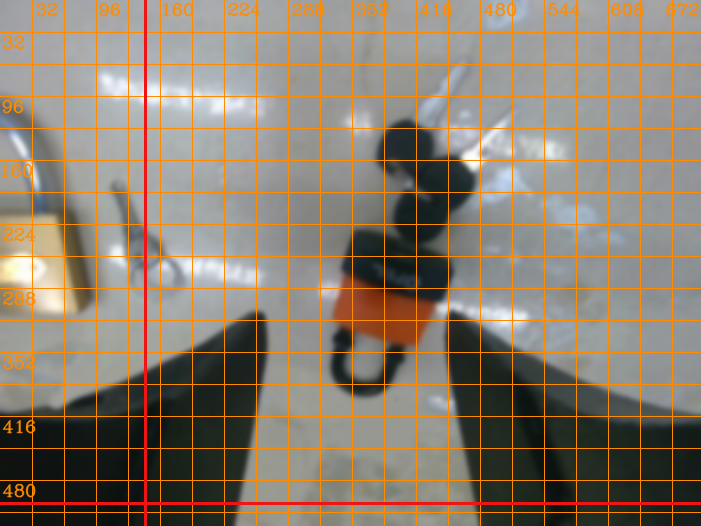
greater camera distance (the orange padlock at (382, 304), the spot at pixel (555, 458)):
orange padlock at (382, 304)
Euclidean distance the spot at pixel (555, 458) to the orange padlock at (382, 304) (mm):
121
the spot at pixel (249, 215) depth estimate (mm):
201
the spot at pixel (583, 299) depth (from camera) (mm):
199
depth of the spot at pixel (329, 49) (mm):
175
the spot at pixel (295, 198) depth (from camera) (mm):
196
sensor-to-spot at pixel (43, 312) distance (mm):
210
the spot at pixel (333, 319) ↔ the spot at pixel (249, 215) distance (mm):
62
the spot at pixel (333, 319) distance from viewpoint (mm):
196
